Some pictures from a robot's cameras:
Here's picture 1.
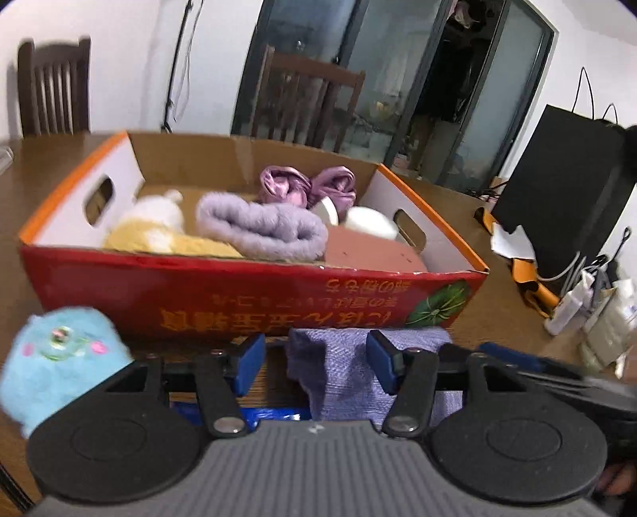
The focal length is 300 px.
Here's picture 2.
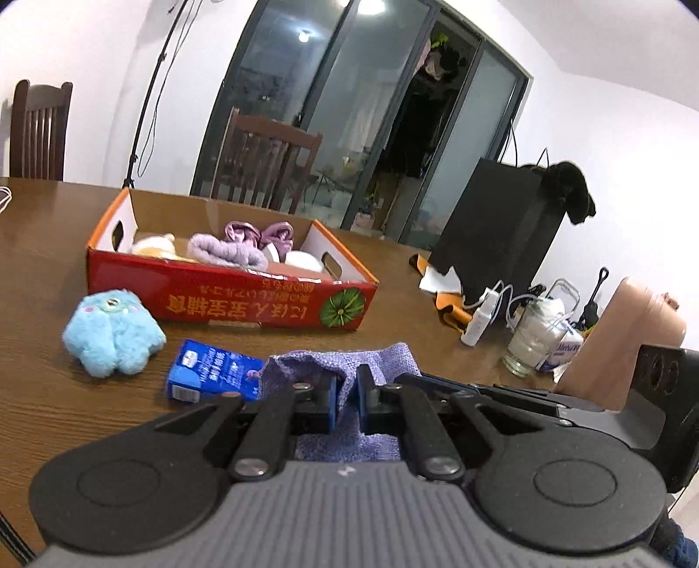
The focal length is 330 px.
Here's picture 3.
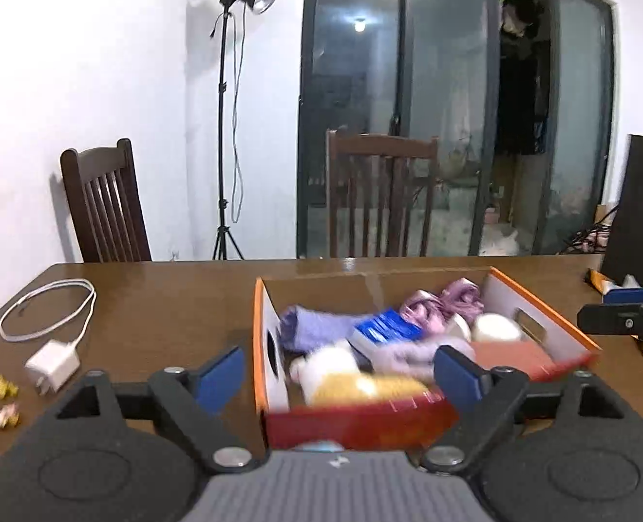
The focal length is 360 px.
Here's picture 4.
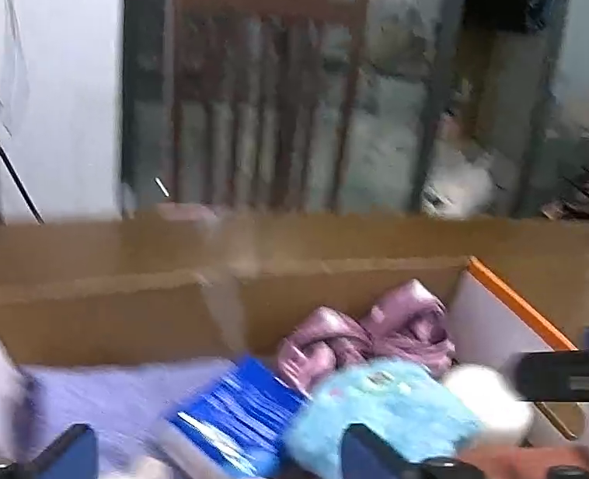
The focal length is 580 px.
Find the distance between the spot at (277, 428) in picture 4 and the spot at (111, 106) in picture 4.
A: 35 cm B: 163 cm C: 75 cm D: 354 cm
B
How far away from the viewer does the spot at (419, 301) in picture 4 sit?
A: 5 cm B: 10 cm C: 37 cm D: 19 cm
C
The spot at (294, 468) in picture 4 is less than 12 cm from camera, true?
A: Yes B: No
B
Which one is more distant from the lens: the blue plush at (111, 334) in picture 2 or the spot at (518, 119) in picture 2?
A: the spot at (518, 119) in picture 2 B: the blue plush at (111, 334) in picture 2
A
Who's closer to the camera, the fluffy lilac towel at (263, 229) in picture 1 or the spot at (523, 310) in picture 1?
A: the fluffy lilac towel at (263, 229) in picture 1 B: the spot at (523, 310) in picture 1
A
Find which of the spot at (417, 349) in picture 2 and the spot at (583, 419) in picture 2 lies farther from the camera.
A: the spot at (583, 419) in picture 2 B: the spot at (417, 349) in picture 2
B
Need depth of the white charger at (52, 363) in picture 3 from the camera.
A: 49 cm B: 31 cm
B
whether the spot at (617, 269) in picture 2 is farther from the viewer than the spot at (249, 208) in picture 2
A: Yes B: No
A
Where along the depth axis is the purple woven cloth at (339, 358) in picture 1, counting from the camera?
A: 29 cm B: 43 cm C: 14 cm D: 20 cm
C
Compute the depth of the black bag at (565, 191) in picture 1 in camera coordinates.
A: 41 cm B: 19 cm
A
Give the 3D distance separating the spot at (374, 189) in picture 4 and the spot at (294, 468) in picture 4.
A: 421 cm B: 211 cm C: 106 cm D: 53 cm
B
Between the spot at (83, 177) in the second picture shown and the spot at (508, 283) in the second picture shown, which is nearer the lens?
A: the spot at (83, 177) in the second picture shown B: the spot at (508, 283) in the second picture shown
B
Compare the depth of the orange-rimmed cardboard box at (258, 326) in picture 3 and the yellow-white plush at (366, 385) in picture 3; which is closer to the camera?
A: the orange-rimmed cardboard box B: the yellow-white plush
B
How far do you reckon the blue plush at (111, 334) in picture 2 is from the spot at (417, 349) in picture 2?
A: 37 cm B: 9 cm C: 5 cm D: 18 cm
A
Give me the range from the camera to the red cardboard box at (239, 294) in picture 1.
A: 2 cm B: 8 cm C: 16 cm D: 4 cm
C
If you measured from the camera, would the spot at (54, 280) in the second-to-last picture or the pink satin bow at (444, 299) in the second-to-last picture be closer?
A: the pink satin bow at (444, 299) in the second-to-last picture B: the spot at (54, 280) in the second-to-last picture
A
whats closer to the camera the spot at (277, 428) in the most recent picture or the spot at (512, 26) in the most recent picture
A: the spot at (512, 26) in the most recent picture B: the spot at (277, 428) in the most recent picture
B
